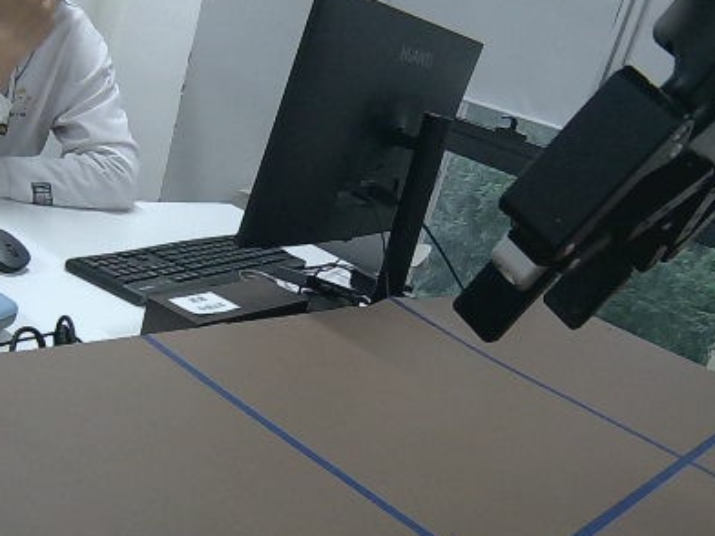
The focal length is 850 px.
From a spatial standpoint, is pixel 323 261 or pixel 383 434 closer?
pixel 383 434

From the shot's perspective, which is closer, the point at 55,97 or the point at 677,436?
the point at 677,436

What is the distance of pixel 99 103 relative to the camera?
149.5 cm

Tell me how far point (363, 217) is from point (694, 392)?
500mm

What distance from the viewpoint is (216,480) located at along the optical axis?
22.69 inches

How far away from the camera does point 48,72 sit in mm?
1444

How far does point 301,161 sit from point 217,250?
401 mm

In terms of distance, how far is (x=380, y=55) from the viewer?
1.088 metres

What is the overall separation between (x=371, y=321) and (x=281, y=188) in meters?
0.195

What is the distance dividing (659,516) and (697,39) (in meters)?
0.540

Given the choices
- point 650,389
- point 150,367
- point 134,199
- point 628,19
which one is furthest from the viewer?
point 134,199

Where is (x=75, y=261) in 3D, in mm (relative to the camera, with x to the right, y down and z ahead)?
(-393, -9, 1167)

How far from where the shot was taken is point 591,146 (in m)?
0.299

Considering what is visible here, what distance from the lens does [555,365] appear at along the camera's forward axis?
1045 mm

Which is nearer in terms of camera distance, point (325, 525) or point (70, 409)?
point (325, 525)

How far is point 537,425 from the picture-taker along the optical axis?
0.850 meters

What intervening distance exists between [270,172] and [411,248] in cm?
32.8

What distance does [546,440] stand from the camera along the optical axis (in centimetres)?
82.0

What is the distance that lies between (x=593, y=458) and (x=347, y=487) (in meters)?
0.301

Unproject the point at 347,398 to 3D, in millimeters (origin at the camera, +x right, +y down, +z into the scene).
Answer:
(-9, 121, 777)

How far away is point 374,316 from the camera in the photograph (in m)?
1.027

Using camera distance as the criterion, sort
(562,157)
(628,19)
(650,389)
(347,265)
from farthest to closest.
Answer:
(347,265)
(628,19)
(650,389)
(562,157)

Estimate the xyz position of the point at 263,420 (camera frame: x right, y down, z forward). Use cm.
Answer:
(-7.7, 12.5, 68.5)
